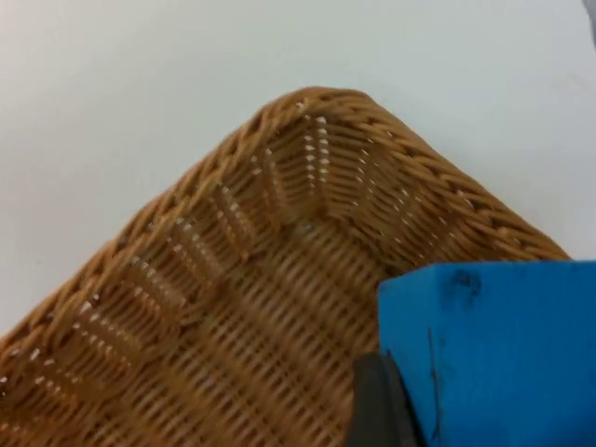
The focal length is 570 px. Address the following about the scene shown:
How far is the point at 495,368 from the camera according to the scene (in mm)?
84

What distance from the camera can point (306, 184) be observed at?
0.275 metres

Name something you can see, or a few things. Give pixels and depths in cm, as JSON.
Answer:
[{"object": "basket", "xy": [307, 122], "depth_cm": 25.1}, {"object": "blue cube", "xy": [494, 353], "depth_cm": 8.4}]

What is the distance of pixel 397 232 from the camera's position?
10.72 inches

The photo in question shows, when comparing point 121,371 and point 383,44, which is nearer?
point 121,371

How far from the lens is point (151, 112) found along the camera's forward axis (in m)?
0.327

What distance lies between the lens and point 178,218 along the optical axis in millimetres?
235

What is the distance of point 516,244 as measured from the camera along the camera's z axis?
0.226m

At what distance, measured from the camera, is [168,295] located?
10.05 inches

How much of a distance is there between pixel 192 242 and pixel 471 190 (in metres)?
0.120

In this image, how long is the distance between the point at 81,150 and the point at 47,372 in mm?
138

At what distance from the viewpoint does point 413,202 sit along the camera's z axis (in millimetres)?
251

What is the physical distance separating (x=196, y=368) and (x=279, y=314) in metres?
0.046

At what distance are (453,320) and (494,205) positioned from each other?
159mm

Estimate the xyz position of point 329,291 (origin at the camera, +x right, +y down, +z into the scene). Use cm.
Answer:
(1.6, 2.6, 27.6)

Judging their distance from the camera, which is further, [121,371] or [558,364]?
[121,371]

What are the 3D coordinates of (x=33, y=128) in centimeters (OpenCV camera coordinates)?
(-15.0, -6.3, 32.6)

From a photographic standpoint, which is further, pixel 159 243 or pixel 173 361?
pixel 173 361
